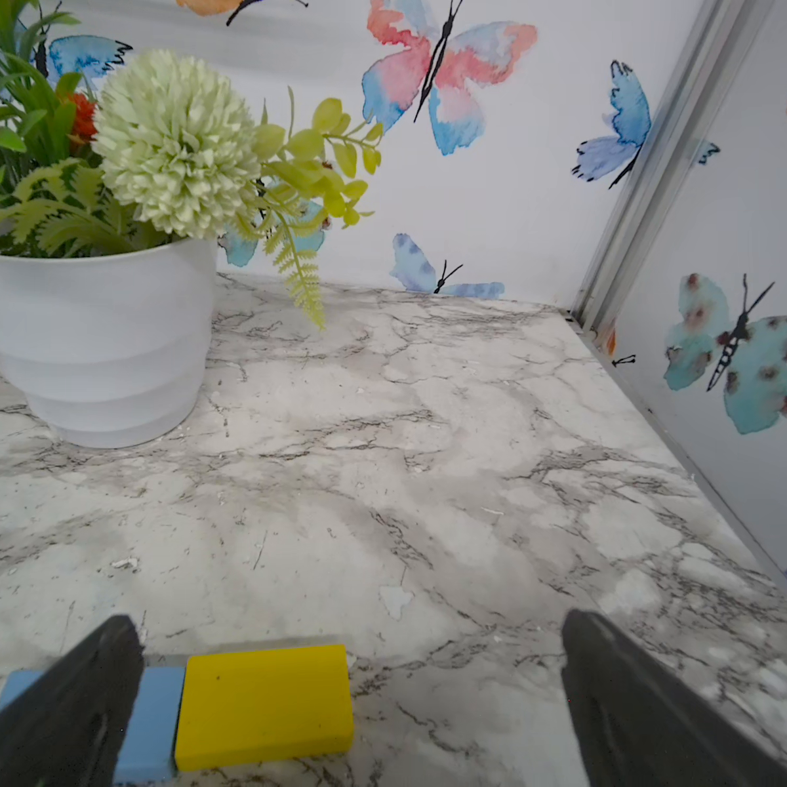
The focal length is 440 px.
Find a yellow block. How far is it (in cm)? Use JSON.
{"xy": [267, 703], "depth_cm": 15.5}
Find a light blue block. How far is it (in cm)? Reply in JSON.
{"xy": [144, 739], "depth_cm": 14.4}
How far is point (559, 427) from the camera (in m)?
0.32
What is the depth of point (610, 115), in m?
0.41
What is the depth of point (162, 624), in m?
0.19
